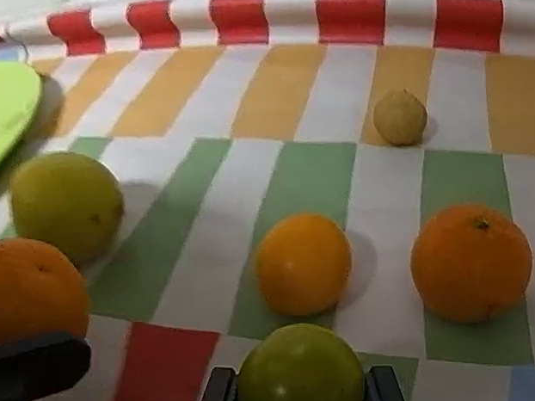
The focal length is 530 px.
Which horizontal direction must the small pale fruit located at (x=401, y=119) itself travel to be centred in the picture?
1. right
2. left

2. left

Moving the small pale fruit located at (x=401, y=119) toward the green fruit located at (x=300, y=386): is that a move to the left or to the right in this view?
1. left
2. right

1. left

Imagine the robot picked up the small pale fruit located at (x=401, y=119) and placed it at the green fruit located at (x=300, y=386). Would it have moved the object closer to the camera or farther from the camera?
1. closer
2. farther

1. closer

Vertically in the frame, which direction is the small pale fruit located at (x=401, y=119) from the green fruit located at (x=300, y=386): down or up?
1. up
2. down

1. up

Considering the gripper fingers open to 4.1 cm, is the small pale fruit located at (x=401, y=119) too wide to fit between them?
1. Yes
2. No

2. No

